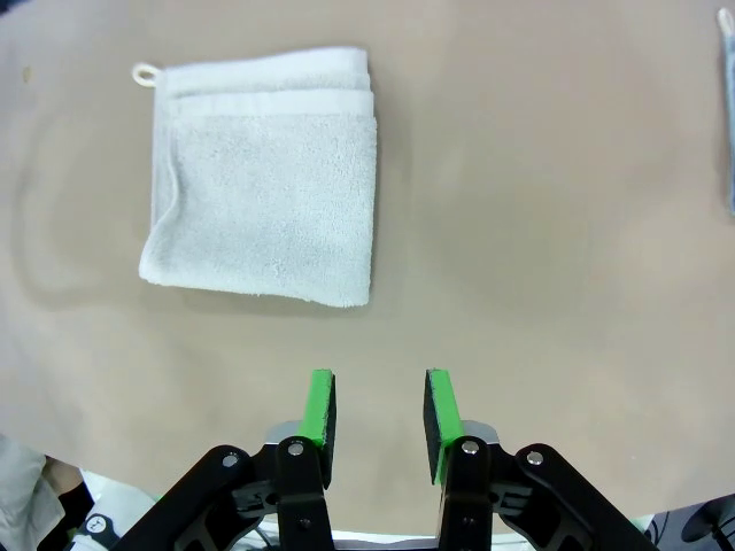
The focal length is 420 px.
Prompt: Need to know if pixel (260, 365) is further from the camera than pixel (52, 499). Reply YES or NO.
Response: NO

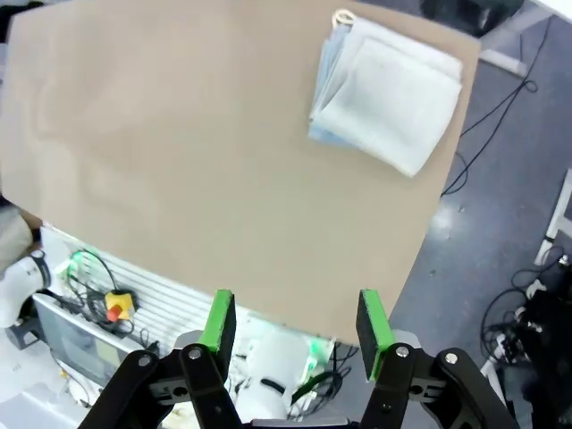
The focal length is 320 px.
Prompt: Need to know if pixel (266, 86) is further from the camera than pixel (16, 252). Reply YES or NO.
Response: NO

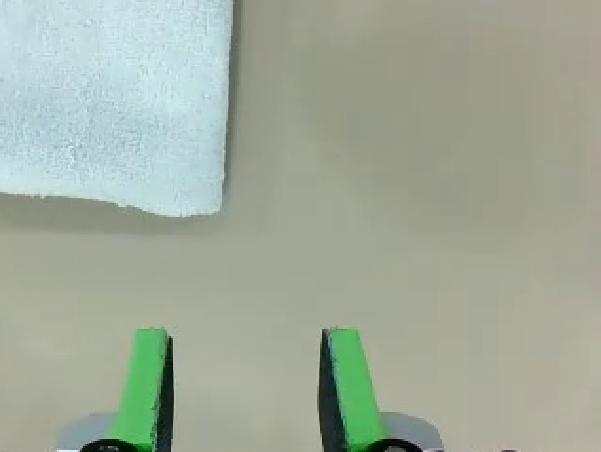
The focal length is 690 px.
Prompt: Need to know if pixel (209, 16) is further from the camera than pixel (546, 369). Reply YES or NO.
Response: NO

